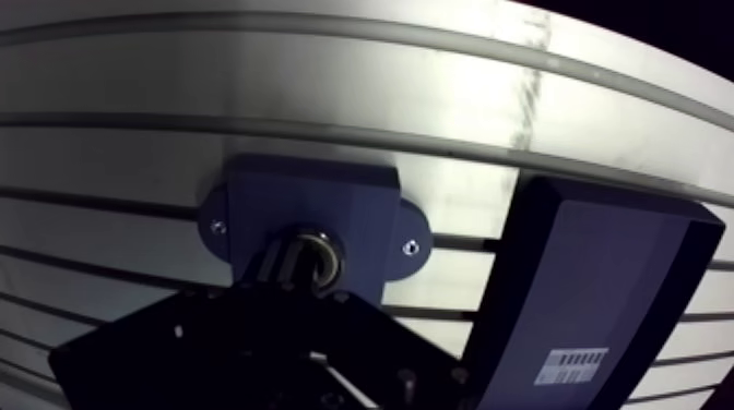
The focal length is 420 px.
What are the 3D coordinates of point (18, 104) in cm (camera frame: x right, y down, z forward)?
(-20.2, -6.6, 17.7)

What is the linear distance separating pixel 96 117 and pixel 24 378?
319 mm

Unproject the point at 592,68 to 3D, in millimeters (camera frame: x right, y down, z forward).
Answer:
(114, -74, 176)

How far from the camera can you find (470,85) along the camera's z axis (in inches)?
6.99

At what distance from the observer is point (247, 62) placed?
0.173 metres

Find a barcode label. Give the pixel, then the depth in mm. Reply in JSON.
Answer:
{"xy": [573, 363], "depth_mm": 254}

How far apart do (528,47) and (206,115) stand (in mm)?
152

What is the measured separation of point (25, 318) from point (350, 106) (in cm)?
31.5

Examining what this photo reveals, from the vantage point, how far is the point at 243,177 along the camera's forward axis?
0.174 meters

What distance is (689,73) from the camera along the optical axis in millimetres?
166

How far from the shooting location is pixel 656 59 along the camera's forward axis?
0.165m

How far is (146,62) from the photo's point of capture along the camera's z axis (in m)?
0.171

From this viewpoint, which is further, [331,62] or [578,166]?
[578,166]

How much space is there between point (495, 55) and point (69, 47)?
21.3cm

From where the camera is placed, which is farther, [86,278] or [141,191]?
[86,278]

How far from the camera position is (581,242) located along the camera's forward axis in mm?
209

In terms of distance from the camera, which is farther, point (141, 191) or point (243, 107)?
point (141, 191)

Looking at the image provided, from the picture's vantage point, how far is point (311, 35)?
0.168 metres
